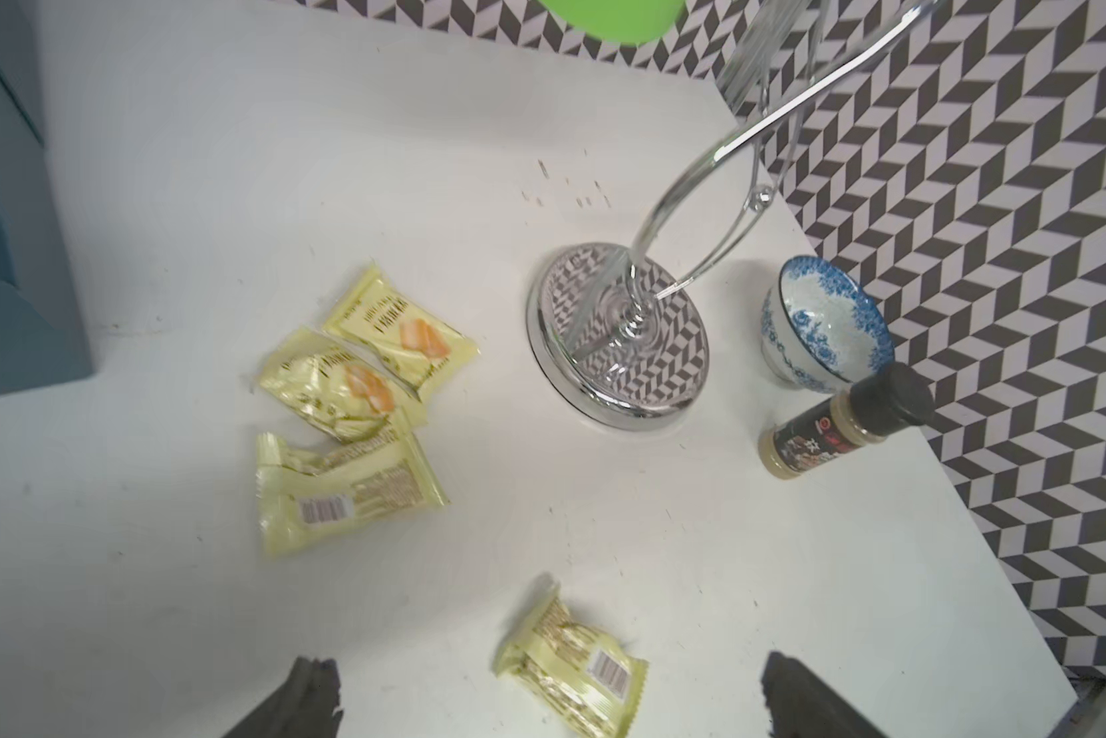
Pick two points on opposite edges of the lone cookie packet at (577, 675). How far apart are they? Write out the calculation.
Physical size ≈ 4.7 cm
Endpoints: (550, 707), (612, 636)
Size in the image = √((612 − 550)² + (707 − 636)²) = 94 px
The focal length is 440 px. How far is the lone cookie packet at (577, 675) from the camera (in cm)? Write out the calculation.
Depth = focal length × physical size / size in the image = 440 × 4.7 / 94 = 22.0 cm
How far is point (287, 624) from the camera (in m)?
0.211
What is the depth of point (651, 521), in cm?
30.4
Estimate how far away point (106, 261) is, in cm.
25.2
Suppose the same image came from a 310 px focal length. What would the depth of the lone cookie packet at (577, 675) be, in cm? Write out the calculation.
Depth = focal length × physical size / size in the image = 310 × 4.7 / 94 = 15.5 cm
